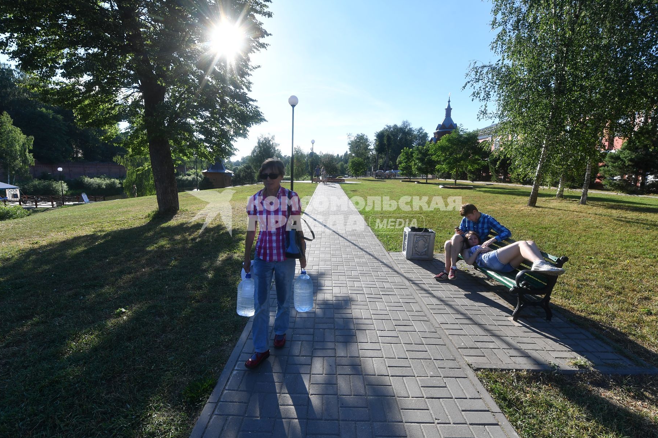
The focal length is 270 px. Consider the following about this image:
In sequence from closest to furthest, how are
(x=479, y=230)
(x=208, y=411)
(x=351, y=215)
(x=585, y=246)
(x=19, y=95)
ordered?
(x=208, y=411), (x=479, y=230), (x=585, y=246), (x=351, y=215), (x=19, y=95)

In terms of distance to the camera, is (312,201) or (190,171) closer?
(312,201)

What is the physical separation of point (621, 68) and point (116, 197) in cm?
5351

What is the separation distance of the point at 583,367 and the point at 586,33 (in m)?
15.3

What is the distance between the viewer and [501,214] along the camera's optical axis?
12640 millimetres

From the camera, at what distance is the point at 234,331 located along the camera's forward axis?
3431 millimetres

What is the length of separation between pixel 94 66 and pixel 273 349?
9931 mm

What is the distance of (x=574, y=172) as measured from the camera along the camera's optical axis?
1417 cm

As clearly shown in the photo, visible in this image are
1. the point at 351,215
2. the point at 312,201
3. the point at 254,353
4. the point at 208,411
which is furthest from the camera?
the point at 312,201

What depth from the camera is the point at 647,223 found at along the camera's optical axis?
10.3 meters

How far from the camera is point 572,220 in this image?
433 inches

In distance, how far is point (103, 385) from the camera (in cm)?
250

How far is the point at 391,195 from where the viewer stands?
863 inches

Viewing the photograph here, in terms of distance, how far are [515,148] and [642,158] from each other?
1686cm

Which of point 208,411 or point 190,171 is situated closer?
point 208,411

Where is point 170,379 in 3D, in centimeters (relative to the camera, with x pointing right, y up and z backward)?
(-154, -155, -260)

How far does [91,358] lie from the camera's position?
9.28 feet

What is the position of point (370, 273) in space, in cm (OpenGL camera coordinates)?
(85, -113, -560)

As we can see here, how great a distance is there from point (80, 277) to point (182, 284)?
204 centimetres

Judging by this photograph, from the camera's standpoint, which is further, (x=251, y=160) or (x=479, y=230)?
(x=251, y=160)

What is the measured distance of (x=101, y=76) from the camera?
851cm

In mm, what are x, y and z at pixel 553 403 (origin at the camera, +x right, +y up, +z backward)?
(1992, -1647, -2493)

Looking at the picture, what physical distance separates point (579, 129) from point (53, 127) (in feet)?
231
